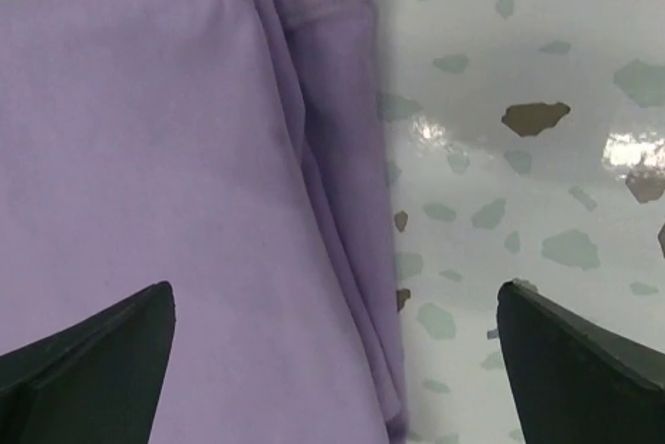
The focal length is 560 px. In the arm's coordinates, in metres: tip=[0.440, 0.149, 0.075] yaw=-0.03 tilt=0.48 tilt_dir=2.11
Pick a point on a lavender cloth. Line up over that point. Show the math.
Lavender cloth: at (155, 118)
Spot straight below the gripper: (379, 207)
Offset right in the picture ≈ -0.069 m
Offset up in the picture ≈ 0.033 m
Picture right, in the arm's axes = (cos(yaw), sin(yaw)) = (cos(-0.03), sin(-0.03)) = (1.000, -0.030)
Picture up, in the arm's axes = (-sin(yaw), cos(yaw)) = (0.030, 1.000)
Move = offset right · picture right + offset up · picture up = -0.069 · (1.000, -0.030) + 0.033 · (0.030, 1.000) = (-0.068, 0.035) m
Goal = tip + move = (0.440, 0.149) + (-0.068, 0.035) = (0.372, 0.184) m
Length of the move = √((-0.068)² + 0.035²) = 0.076 m
Lined up already (within 0.02 m)? 0.076 ≥ 0.02, so no
